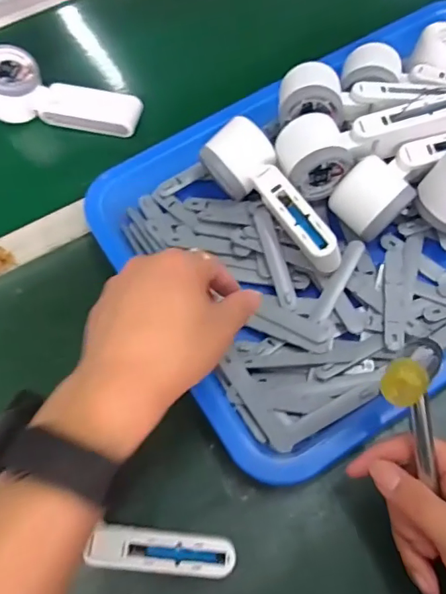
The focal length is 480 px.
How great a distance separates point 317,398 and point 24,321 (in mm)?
280

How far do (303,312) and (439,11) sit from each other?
36.8 centimetres

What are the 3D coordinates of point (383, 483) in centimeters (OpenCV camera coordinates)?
(10.4, 12.1, 30.2)

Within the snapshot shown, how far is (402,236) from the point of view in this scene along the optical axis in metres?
0.439

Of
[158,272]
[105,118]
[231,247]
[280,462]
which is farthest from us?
[105,118]

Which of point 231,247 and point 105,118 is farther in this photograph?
point 105,118

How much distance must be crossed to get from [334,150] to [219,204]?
116mm

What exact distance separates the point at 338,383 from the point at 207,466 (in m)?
0.122

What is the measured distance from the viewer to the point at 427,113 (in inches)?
16.55

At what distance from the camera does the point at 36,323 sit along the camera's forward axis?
1.511 ft

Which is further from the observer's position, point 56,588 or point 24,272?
point 24,272

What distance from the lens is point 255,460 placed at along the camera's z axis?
0.340 meters

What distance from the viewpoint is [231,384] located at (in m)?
0.377

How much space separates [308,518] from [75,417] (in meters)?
0.220

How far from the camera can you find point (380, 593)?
12.86 inches

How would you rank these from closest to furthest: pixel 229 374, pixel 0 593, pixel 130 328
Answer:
pixel 0 593 < pixel 130 328 < pixel 229 374

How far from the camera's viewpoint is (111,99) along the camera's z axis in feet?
1.759

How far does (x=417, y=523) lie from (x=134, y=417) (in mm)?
191

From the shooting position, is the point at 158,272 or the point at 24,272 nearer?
the point at 158,272

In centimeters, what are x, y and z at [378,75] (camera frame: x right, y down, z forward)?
(14.9, -21.0, 47.0)

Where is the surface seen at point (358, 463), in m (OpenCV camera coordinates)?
(0.090, 0.111, 0.312)

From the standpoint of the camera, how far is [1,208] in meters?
0.627

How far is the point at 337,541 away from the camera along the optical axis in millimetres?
345
